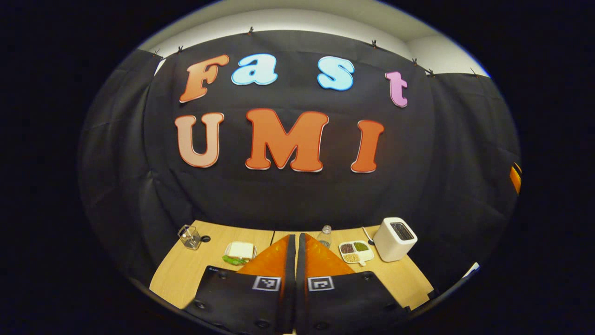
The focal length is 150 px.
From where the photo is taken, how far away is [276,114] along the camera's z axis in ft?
1.841

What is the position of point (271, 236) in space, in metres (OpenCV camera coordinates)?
(-0.129, 0.377, 0.651)

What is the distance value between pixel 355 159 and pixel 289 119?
35.9 cm

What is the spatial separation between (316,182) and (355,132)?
318mm

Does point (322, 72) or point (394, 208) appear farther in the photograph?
point (394, 208)

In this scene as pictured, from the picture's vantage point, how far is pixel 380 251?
1.637 ft

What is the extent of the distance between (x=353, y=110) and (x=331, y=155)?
253 mm

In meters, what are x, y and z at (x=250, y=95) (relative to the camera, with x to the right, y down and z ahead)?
(-0.195, -0.347, 0.516)

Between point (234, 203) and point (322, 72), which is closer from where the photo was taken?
point (322, 72)

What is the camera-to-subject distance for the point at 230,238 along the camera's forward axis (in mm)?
584

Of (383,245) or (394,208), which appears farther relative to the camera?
(394,208)

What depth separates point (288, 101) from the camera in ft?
1.779

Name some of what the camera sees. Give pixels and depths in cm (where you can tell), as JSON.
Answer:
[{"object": "clear plastic bottle", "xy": [324, 235]}, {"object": "boxy white toaster", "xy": [394, 239], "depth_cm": 44.4}, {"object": "pale wooden desk", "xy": [186, 272]}, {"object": "small clear glass jar", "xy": [188, 236]}]

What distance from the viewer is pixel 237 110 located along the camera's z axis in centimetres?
54.1

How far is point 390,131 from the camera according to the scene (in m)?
0.598

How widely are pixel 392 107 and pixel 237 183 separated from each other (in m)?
0.871

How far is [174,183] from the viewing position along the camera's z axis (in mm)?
624

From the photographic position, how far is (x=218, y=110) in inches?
21.04
